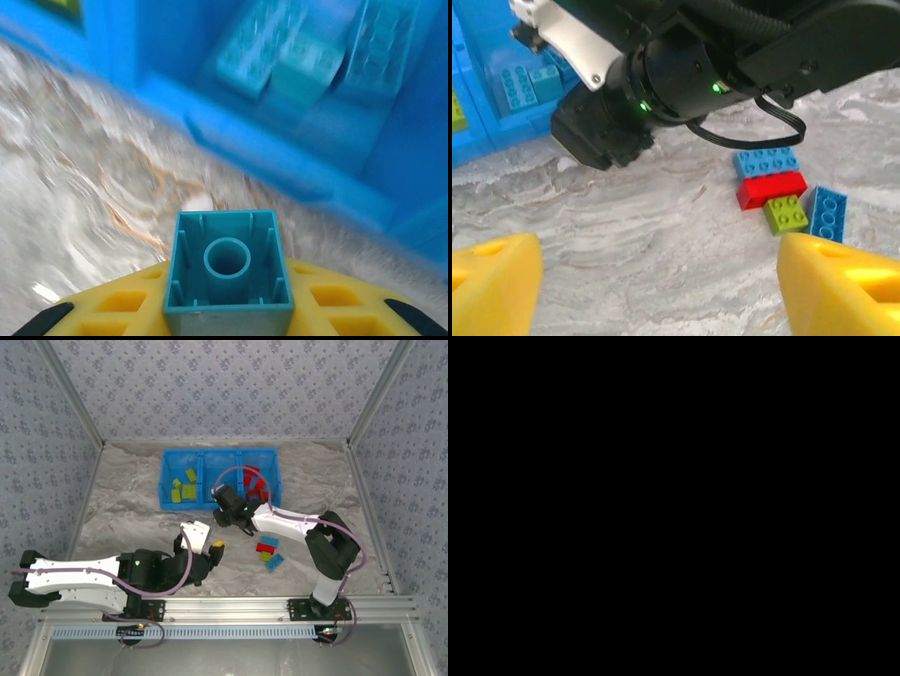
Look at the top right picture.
which way to nudge the arm for the loose legos at (772, 188), left or right
Right!
Along the line the hand is pointing, how far ahead of the fingertips does the loose legos at (772, 188) lie? A rough figure will do.
About 0.23m along the axis.
